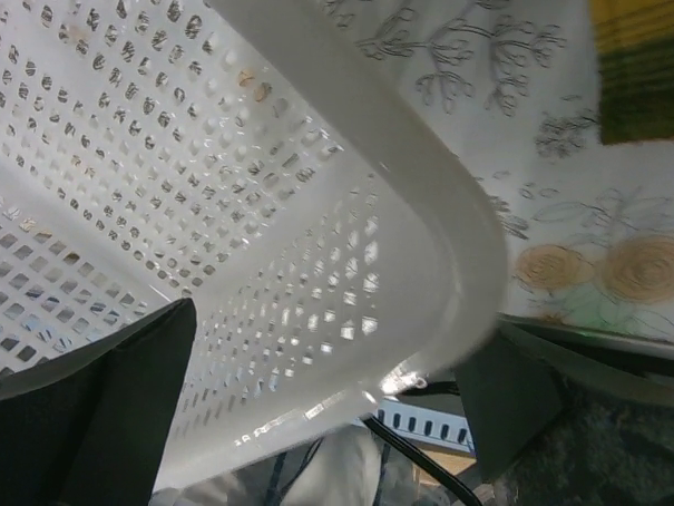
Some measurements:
Q1. The white perforated container seen at 145,165 closer than 22 centimetres to the fingertips?
A1. Yes.

